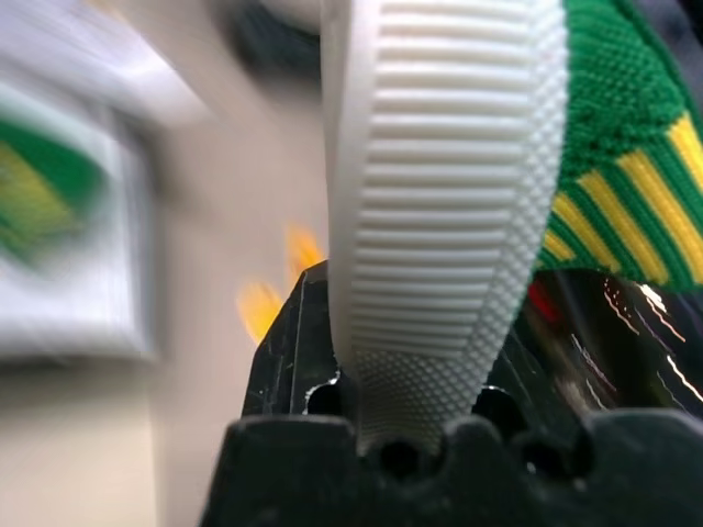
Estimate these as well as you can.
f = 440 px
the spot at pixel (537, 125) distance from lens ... 0.06 m
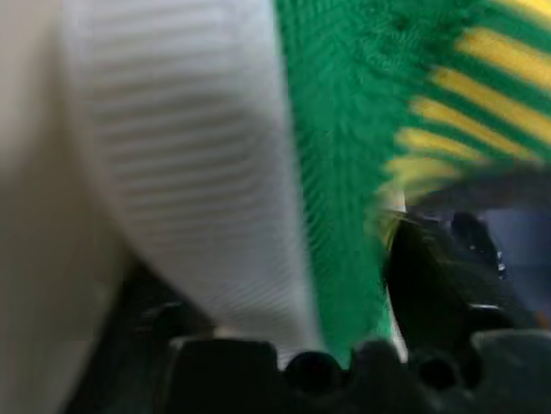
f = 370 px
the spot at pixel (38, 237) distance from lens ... 0.07 m
